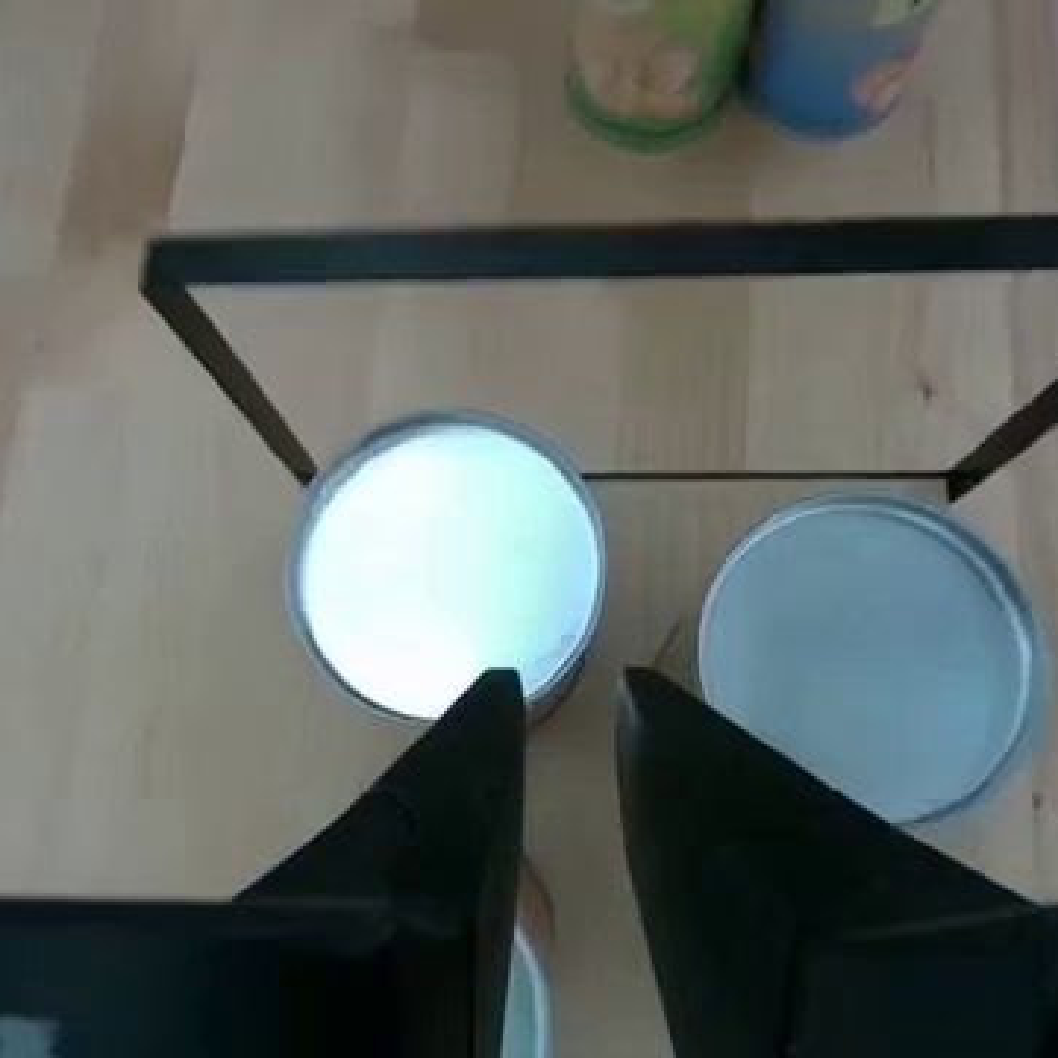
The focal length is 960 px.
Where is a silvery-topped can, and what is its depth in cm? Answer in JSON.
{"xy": [836, 45], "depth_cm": 32.8}
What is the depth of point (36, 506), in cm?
36.6
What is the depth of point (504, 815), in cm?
7.4
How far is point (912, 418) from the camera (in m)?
0.343
